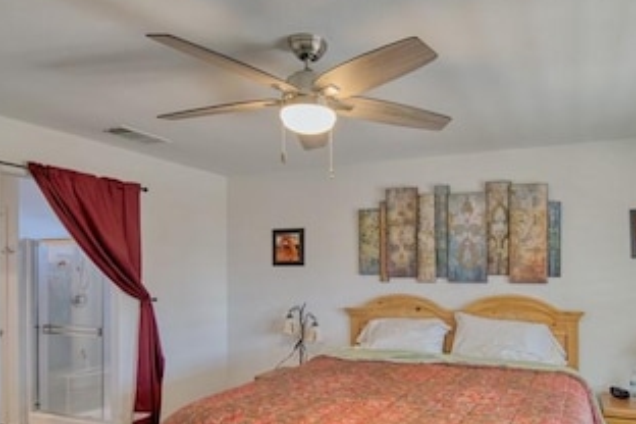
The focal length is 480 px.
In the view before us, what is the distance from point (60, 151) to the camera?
12.0ft

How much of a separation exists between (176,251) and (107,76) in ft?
6.76

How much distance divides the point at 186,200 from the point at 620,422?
12.7 feet

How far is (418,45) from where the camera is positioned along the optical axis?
157cm

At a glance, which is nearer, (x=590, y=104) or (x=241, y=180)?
(x=590, y=104)

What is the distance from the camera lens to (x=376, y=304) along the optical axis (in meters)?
3.98

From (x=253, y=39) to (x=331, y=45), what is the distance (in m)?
0.31

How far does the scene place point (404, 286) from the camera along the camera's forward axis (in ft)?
12.9

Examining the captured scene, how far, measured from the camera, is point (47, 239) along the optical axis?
517cm

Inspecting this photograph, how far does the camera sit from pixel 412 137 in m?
3.38

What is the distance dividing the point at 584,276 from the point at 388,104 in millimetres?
2190

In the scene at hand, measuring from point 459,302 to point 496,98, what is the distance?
5.64 ft

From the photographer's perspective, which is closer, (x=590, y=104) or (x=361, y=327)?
(x=590, y=104)

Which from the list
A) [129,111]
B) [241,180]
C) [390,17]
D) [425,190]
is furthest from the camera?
[241,180]

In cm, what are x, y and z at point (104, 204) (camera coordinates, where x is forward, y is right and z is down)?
(374, -144, 0)

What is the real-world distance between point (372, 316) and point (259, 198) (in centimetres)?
164

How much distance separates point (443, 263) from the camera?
375 cm

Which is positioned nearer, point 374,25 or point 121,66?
point 374,25

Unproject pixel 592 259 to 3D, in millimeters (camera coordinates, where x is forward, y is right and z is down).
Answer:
(3187, 2029, 354)

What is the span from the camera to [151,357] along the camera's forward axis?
391cm

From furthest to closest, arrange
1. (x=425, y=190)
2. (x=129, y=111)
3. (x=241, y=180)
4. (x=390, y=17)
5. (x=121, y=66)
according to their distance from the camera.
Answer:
(x=241, y=180)
(x=425, y=190)
(x=129, y=111)
(x=121, y=66)
(x=390, y=17)

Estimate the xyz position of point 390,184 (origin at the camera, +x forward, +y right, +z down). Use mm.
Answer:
(4101, 661, -208)

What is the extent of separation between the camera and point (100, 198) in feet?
12.2
